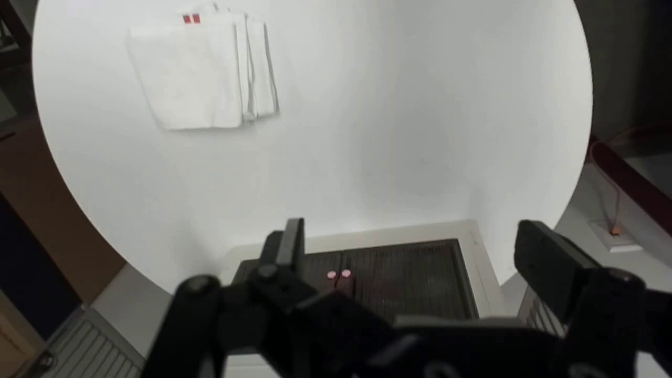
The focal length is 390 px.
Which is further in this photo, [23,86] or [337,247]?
[23,86]

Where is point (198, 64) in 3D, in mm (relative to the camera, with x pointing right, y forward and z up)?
(-196, 540, 176)

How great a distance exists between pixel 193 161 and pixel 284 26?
0.933ft

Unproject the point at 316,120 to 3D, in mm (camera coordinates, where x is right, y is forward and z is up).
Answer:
(-33, 599, 109)

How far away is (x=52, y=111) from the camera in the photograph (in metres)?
0.614

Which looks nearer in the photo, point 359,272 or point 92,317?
point 92,317

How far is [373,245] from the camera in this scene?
2.207 ft

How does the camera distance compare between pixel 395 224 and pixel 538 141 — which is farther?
pixel 395 224

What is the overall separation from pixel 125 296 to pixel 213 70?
33.35 inches

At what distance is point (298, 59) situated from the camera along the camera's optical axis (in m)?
0.551

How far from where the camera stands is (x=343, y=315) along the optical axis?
9.1 cm

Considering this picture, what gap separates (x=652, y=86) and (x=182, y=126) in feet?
4.509

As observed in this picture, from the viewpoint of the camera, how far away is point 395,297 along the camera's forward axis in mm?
579

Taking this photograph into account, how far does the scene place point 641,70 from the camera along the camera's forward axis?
3.866 ft

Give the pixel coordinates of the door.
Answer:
(543, 315)

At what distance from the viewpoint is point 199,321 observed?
0.094m

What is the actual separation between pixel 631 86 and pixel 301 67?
117.5cm

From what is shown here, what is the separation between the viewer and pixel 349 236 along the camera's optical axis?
70.5cm
